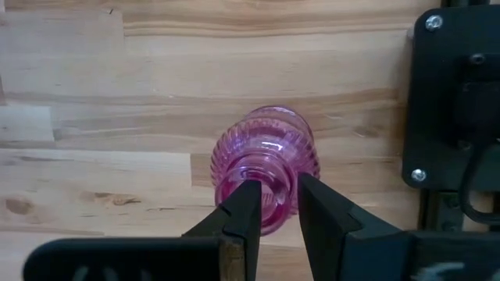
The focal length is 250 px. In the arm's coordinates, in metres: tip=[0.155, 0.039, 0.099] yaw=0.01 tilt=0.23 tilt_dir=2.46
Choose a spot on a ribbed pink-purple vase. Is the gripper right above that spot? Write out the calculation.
Ribbed pink-purple vase: at (266, 156)
Spot straight below the gripper: (279, 183)
Gap right in the image ≈ -0.007 m
Gap up in the image ≈ 0.010 m
Image right, in the arm's axes = (cos(yaw), sin(yaw)) = (cos(0.01), sin(0.01)) = (1.000, 0.010)
Image up, in the arm's axes = (-sin(yaw), cos(yaw)) = (-0.010, 1.000)
Move = gap right × image right + gap up × image up = -0.007 × (1.000, 0.010) + 0.010 × (-0.010, 1.000) = (-0.007, 0.010) m
New position = tip + move = (0.155, 0.039) + (-0.007, 0.010) = (0.148, 0.049) m
Distance to move = √((-0.007)² + 0.010²) = 0.012 m
Lined up (within 0.02 m)? 0.012 < 0.02, so yes
